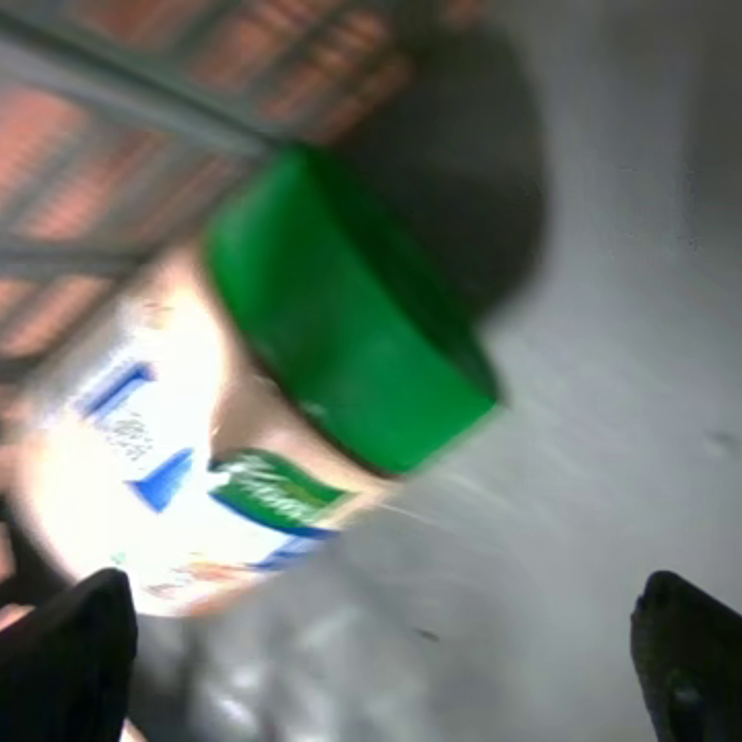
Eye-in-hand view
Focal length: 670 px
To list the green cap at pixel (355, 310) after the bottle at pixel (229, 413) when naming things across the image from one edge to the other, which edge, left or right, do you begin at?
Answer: left
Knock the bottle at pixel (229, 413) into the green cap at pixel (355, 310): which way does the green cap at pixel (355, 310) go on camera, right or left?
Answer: right
